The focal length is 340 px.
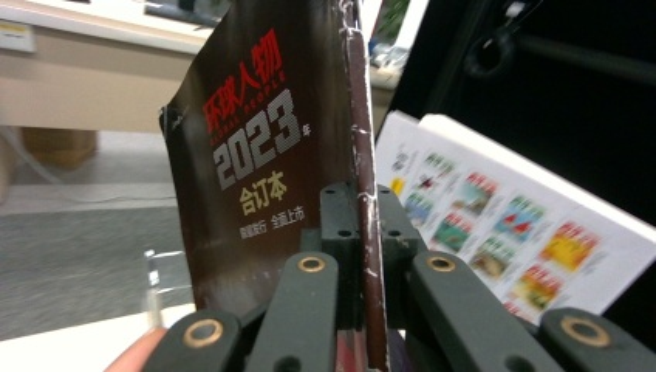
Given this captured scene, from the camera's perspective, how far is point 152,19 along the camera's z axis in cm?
123.6

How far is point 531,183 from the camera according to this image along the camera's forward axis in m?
0.23

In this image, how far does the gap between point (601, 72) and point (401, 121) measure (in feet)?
3.79

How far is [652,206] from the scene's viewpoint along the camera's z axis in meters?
0.97

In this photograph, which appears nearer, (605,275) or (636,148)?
(605,275)

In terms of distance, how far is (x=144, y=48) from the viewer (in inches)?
45.74

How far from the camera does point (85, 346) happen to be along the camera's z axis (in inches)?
12.11

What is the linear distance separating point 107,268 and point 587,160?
64.49 inches

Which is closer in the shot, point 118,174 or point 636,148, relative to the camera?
point 636,148

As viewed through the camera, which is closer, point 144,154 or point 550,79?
point 550,79

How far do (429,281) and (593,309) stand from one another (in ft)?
0.71

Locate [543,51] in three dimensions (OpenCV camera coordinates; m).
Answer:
(0.751, -0.467, 1.153)

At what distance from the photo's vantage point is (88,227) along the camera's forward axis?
127.2 cm

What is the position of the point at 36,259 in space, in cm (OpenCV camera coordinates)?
(-95.6, 23.9, 109.4)

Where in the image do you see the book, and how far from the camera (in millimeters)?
(512, 233), 236 millimeters

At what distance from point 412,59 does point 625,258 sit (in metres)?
1.32

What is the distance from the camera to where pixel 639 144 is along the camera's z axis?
3.226 feet

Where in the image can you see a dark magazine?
(265, 155)

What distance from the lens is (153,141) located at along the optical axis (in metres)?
1.96
